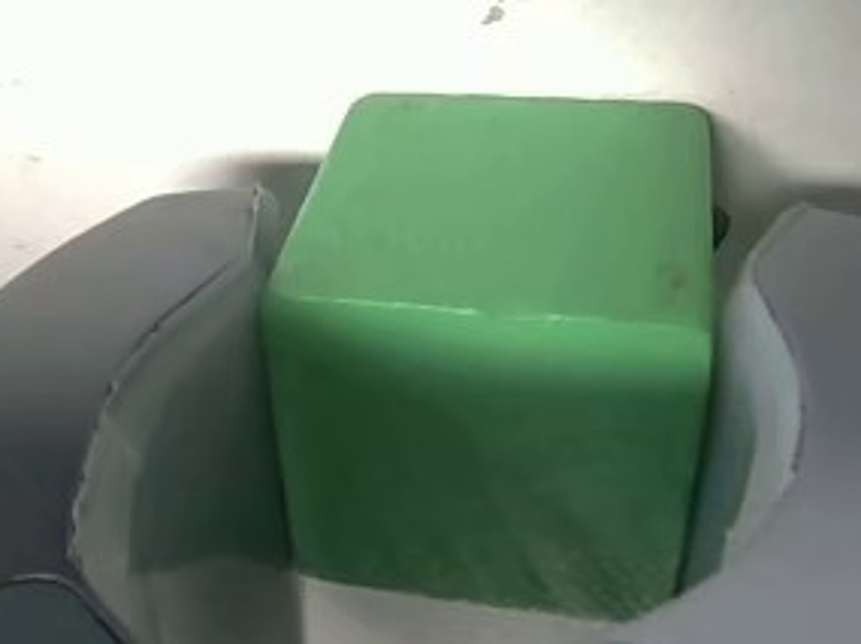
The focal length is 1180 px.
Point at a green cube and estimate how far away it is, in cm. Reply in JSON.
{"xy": [487, 309], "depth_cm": 10.3}
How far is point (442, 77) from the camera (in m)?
0.134
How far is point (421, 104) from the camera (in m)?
0.132
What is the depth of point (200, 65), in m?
0.142
